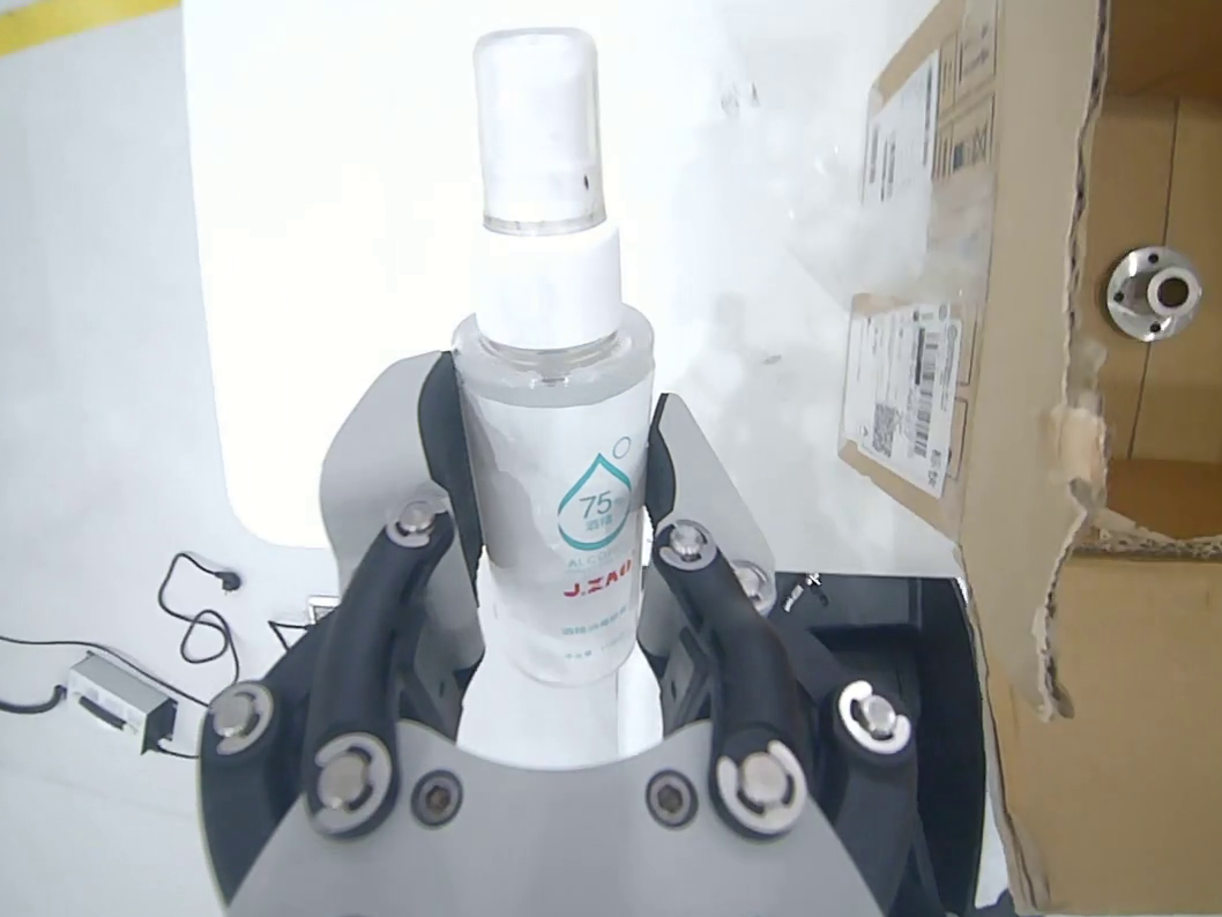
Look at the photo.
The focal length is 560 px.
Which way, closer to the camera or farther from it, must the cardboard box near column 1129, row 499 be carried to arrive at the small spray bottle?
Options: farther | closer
closer
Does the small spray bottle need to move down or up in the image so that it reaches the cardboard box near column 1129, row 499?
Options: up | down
down
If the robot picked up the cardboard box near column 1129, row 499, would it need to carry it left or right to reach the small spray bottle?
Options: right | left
left
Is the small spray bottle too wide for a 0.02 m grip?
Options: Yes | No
Yes
